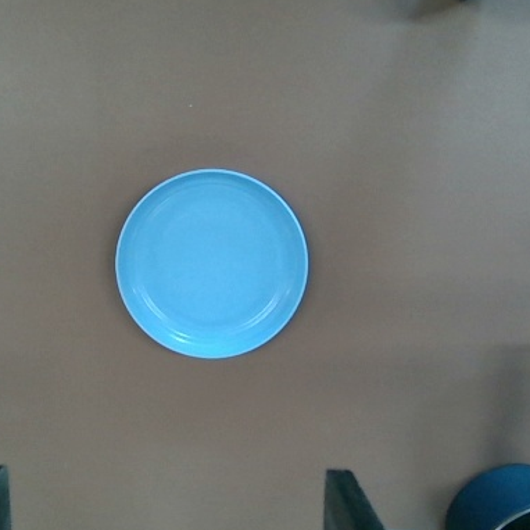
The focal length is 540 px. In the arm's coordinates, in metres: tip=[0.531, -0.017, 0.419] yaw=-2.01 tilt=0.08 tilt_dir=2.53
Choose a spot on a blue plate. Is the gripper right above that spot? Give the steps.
Blue plate: at (211, 262)
Spot straight below the gripper: (198, 265)
Gap right in the image ≈ 0.014 m
Gap up in the image ≈ 0.003 m
Image right, in the arm's axes = (cos(yaw), sin(yaw)) = (cos(-2.01), sin(-2.01)) = (-0.425, -0.905)
Image up, in the arm's axes = (-sin(yaw), cos(yaw)) = (0.905, -0.425)
Move = gap right × image right + gap up × image up = 0.014 × (-0.425, -0.905) + 0.003 × (0.905, -0.425) = (-0.003, -0.014) m
New position = tip + move = (0.531, -0.017) + (-0.003, -0.014) = (0.528, -0.031) m
Length of the move = √((-0.003)² + (-0.014)²) = 0.014 m
Lined up (within 0.02 m)? 0.014 < 0.02, so yes
